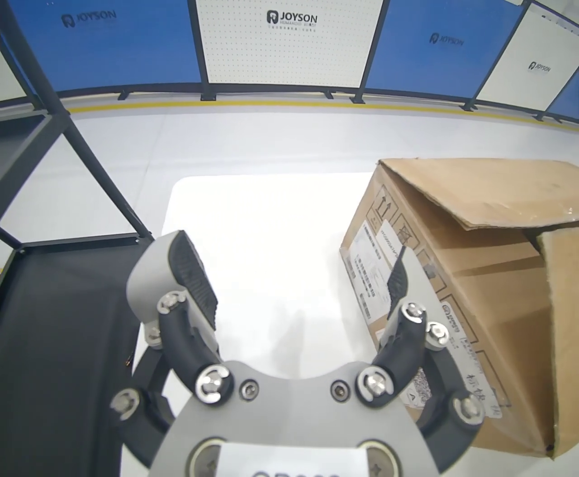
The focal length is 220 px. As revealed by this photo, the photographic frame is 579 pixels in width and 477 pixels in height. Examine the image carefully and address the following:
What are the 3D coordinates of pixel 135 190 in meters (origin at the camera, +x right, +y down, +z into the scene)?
(-0.918, -0.283, 1.215)

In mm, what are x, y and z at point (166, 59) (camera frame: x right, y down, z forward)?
(-1037, -1458, 1655)

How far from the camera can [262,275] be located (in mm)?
308

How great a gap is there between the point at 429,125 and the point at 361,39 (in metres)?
1.000

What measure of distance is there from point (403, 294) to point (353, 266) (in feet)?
0.654

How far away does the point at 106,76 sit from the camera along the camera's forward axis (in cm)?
164.7

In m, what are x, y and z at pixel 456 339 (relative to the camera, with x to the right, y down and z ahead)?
(0.115, 0.071, 0.147)

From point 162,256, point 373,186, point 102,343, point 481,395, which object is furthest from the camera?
point 102,343

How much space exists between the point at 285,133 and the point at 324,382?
1869mm

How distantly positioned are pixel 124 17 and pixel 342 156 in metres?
1.878

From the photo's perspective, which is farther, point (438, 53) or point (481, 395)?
point (438, 53)

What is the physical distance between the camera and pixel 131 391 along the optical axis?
63 mm

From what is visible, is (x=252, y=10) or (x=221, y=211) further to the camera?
(x=252, y=10)

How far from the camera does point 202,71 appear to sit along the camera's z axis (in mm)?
1774

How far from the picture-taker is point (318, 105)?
203.3 centimetres

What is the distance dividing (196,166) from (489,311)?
155.3 cm

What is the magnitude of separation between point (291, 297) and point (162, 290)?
8.91 inches

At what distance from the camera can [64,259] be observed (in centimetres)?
54.0

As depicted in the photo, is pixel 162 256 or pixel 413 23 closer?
pixel 162 256

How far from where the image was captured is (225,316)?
0.271 meters

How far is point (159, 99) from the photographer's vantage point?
185.1 centimetres

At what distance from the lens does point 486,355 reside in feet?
0.411

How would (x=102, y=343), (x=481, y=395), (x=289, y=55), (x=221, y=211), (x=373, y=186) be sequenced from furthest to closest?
(x=289, y=55) > (x=102, y=343) > (x=221, y=211) > (x=373, y=186) > (x=481, y=395)
